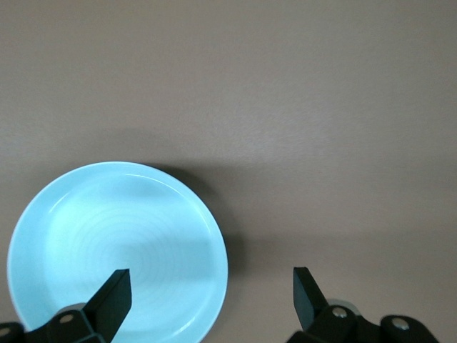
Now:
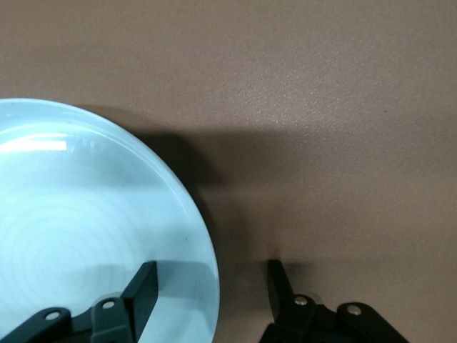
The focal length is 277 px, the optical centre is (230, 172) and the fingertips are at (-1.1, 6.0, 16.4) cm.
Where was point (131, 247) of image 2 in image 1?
[167, 240]
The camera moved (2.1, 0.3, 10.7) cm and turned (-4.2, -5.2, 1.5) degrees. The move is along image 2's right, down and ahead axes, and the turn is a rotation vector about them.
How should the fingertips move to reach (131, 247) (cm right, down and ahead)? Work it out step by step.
Same point in image 1: (167, 240)
Lens distortion: small
Without the rotation = (167, 240) rotated by (4.2, 5.2, -1.5) degrees = (195, 219)
Disparity in x = 195 - 131 = 64 px
Pixels from centre = 195 - 230 = -35 px
Depth = (focal length × move right - pixels from centre × move ahead) / disparity = (277 × 2.1 - (-35) × 10.7) / 64 = (581.7 - (-374.5)) / 64 = 956.2 / 64 = 14.9 cm
Right of the camera = (x - centre x) × depth / focal length = (131 - 230) × 14.9 / 277 = -5.3 cm
Down from the camera = (y - centre y) × depth / focal length = (247 - 172) × 14.9 / 277 = 4.0 cm
Offset = (right, down, depth) - fingertips = (-5.3, 4.0, 14.9) - (-1.1, 6.0, 16.4) = (-4.2, -2.0, -1.5) cm
Is that point where the fingertips would close? no
